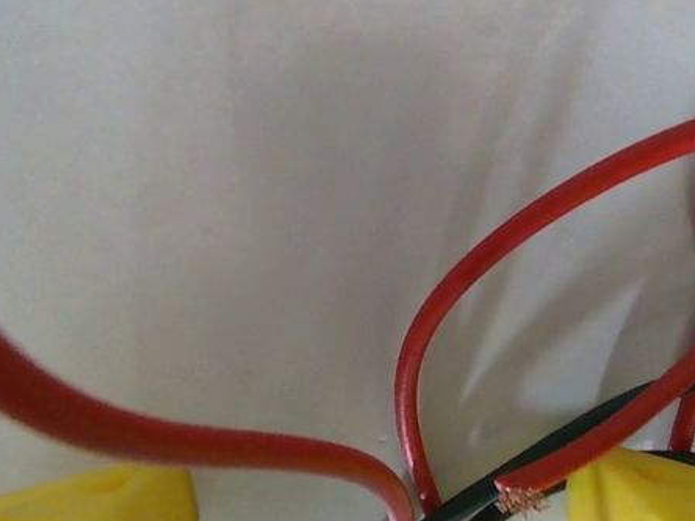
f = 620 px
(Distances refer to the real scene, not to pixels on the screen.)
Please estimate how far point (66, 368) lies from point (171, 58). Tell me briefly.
Best guess: 5 cm.
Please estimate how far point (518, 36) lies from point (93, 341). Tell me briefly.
Best guess: 7 cm.
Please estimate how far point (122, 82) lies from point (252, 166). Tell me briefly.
Best guess: 2 cm.
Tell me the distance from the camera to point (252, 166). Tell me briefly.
Approximately 8 cm.
